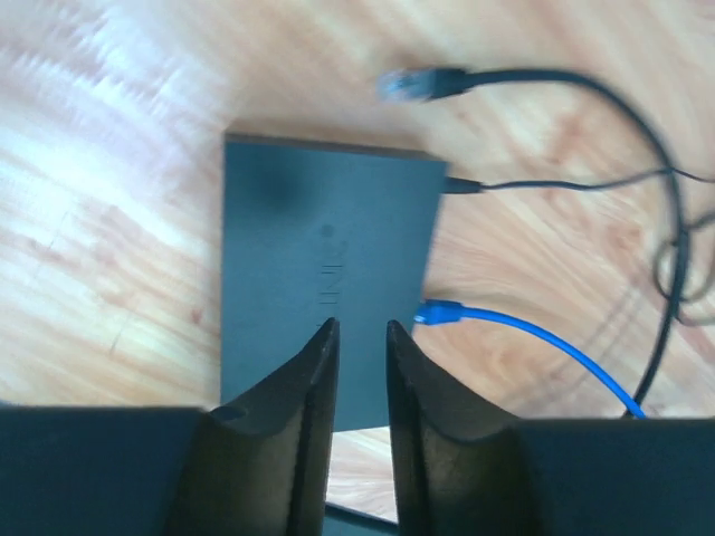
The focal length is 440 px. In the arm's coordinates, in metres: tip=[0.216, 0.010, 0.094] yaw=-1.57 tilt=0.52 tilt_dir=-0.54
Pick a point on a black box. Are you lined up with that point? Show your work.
Black box: pixel (323, 247)
Going straight down, the gripper lands at: (325, 264)
Error right in the picture ~ -0.001 m
Error up in the picture ~ 0.008 m
Picture right, in the arm's axes = (cos(yaw), sin(yaw)) = (cos(-1.57), sin(-1.57)) = (0.001, -1.000)
Picture up, in the arm's axes = (-sin(yaw), cos(yaw)) = (1.000, 0.001)
Move = error right * picture right + error up * picture up = -0.001 * (0.001, -1.000) + 0.008 * (1.000, 0.001) = (0.008, 0.001) m
Target = tip + move = (0.216, 0.010) + (0.008, 0.001) = (0.224, 0.011) m
Distance to move = sqrt(0.008**2 + 0.001**2) = 0.008 m
Lined up (within 0.02 m)? 0.008 < 0.02, so yes
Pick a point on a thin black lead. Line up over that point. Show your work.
Thin black lead: pixel (465, 187)
Going straight down, the gripper lands at: (325, 264)
Error right in the picture ~ 0.073 m
Error up in the picture ~ 0.029 m
Picture right, in the arm's axes = (cos(yaw), sin(yaw)) = (cos(-1.57), sin(-1.57)) = (0.001, -1.000)
Picture up, in the arm's axes = (-sin(yaw), cos(yaw)) = (1.000, 0.001)
Move = error right * picture right + error up * picture up = 0.073 * (0.001, -1.000) + 0.029 * (1.000, 0.001) = (0.029, -0.073) m
Target = tip + move = (0.216, 0.010) + (0.029, -0.073) = (0.245, -0.063) m
Distance to move = sqrt(0.029**2 + (-0.073)**2) = 0.079 m
Lined up before moving (within 0.02 m)? 0.079 >= 0.02, so no
